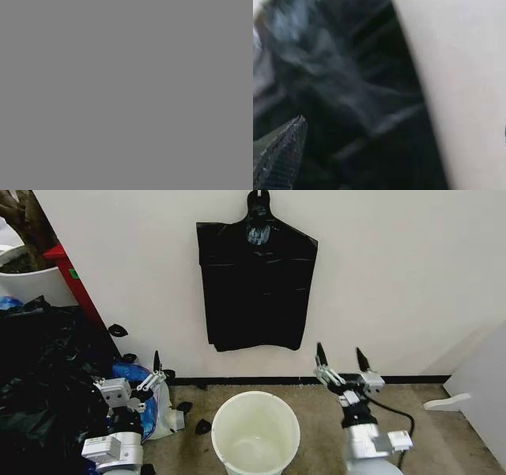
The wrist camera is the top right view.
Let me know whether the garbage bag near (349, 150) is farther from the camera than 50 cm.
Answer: Nope.
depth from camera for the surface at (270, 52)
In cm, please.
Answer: About 37.4 cm from the camera.
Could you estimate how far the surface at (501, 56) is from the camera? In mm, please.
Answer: The surface at (501, 56) sits about 350 mm away.
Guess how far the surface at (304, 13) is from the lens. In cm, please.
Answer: Roughly 36.6 cm from the viewpoint.
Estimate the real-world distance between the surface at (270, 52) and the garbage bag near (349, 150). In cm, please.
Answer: Approximately 17.1 cm.
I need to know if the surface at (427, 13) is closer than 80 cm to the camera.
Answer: Yep.
